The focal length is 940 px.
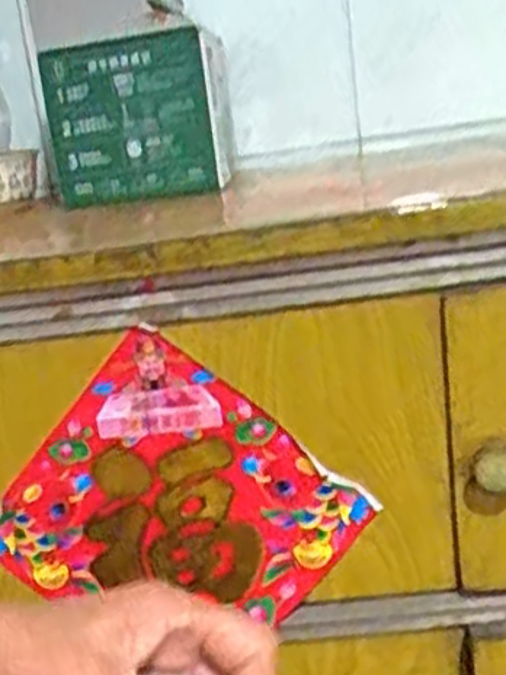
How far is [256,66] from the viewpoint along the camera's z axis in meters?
1.326

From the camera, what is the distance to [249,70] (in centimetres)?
132.4

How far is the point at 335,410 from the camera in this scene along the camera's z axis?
2.331 feet

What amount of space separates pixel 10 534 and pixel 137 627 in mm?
403

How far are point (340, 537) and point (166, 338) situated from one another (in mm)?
202

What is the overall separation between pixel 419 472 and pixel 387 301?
0.430 ft

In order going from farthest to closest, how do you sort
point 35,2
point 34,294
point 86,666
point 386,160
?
1. point 386,160
2. point 35,2
3. point 34,294
4. point 86,666

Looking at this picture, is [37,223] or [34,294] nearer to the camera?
[34,294]

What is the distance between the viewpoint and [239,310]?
682 millimetres

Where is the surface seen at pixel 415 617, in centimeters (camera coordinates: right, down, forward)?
(12.5, 21.6, 72.8)

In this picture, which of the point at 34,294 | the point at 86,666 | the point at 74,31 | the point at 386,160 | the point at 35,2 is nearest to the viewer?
the point at 86,666

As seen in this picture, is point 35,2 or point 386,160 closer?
point 35,2

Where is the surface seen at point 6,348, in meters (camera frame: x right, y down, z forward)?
(-0.184, 0.008, 0.694)

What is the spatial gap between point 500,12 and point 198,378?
0.818 metres

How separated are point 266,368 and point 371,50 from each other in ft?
2.369

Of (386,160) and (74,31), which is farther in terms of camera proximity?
(386,160)

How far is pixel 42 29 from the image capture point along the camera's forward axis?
38.82 inches

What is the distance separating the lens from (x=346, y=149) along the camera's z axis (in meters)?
1.258

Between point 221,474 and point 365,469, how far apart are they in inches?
4.30

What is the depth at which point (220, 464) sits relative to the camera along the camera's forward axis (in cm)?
70.4

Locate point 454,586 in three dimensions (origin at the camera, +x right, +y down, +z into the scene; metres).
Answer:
(0.153, 0.190, 0.721)

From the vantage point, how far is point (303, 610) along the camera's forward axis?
28.64 inches

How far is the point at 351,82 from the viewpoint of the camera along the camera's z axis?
129.3 cm
